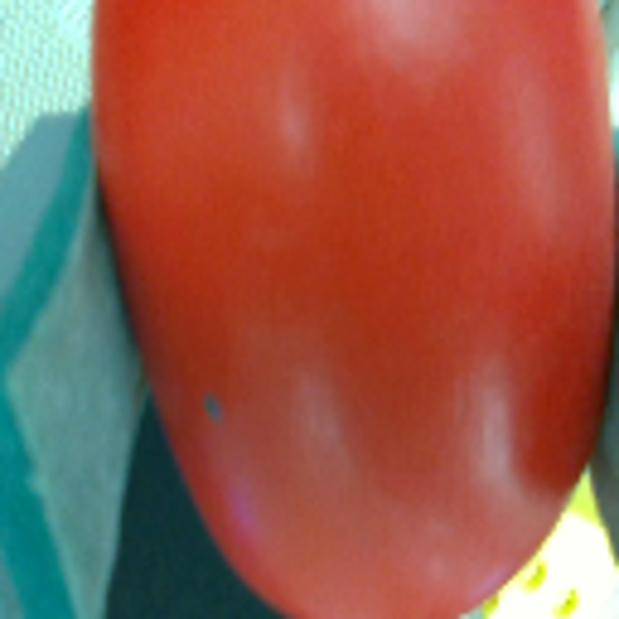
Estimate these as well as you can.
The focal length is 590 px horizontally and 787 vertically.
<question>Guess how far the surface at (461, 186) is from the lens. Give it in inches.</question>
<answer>approximately 1.8 inches</answer>
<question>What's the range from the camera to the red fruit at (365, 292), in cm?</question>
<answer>approximately 4.8 centimetres</answer>
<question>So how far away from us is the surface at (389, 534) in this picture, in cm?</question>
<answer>approximately 5.7 centimetres</answer>
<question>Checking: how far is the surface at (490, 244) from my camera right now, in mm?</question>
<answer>approximately 48 millimetres</answer>
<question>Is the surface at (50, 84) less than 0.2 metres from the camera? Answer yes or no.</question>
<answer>yes</answer>
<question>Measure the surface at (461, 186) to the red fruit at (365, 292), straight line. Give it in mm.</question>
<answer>approximately 10 millimetres</answer>
